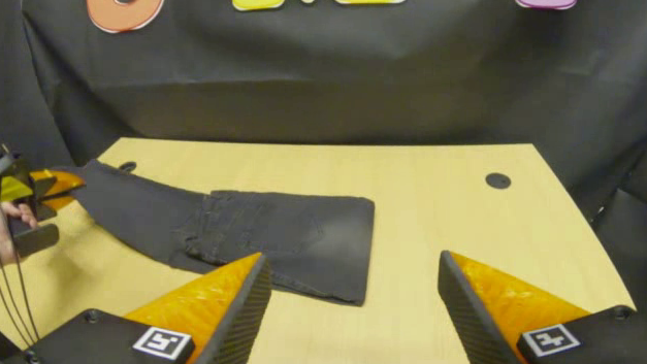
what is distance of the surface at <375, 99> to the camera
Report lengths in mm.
Its depth is about 677 mm.
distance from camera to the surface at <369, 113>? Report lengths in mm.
It's roughly 709 mm from the lens.
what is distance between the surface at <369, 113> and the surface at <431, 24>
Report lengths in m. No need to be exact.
Straight line: 0.26 m.
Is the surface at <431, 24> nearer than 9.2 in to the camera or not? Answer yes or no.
no
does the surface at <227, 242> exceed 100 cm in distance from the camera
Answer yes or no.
no
